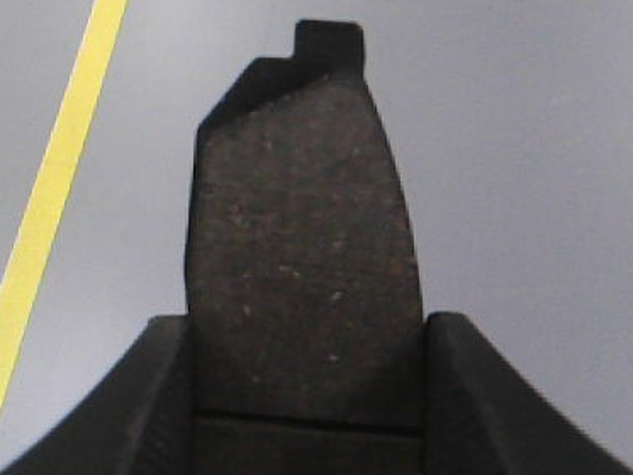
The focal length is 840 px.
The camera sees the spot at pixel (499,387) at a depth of 9.6 cm.
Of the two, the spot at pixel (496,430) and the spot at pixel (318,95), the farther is the spot at pixel (318,95).
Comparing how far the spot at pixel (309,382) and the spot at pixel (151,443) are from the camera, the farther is the spot at pixel (309,382).
